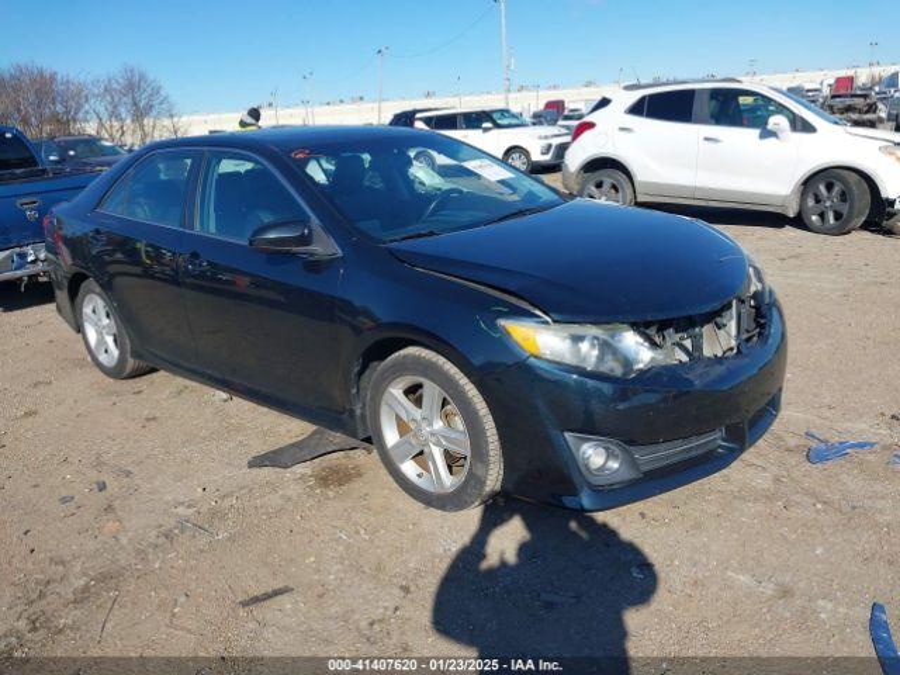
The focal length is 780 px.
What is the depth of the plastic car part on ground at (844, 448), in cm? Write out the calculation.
Endpoints: (805, 434), (875, 445)
Actual size ≈ 34.1 cm
Size in the image = √((875 - 805)² + (445 - 434)²) = 71 px
Distance = focal length × actual size / size in the image = 780 × 34.1 / 71 = 374.6 cm
